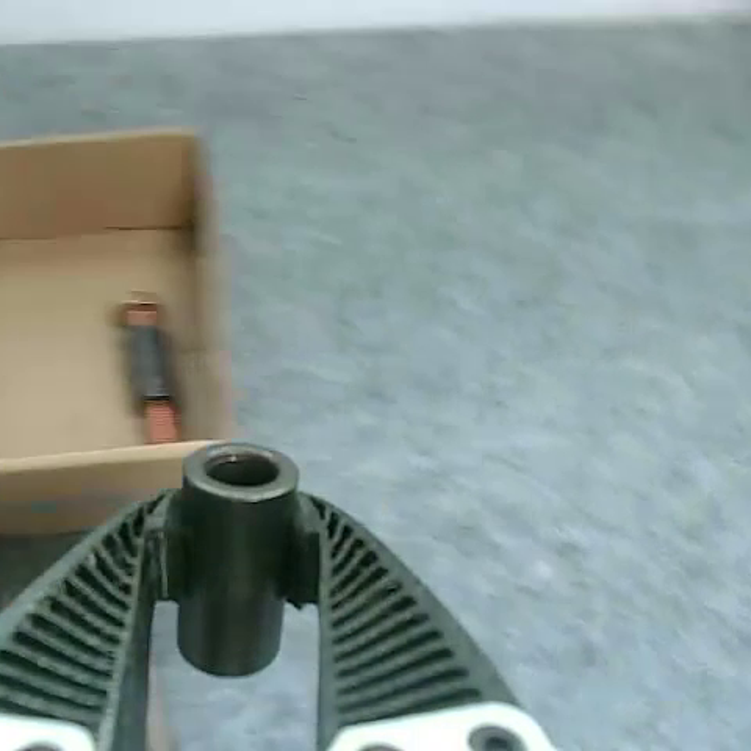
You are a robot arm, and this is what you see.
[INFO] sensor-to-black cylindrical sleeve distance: 11 cm
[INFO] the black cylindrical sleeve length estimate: 4 cm
